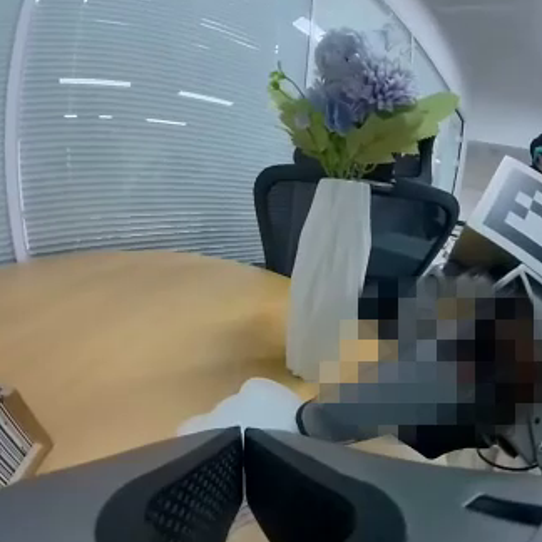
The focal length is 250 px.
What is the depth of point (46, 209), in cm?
63.9
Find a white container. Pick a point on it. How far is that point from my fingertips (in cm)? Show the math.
Where the fingertips would meet: at (268, 415), depth ≈ 11.0 cm
White container: at (335, 241), depth ≈ 20.8 cm
Ahead = object depth − fingertip depth = 20.8 − 11.0 = 9.8 cm
Right of the fingertips ≈ 6.5 cm
Down from the fingertips ≈ -10.3 cm
Total distance = √(ahead² + right² + down²) = √(9.8² + 6.5² + (-10.3)²) = 15.6 cm
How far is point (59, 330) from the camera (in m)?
0.318
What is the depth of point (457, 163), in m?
2.695
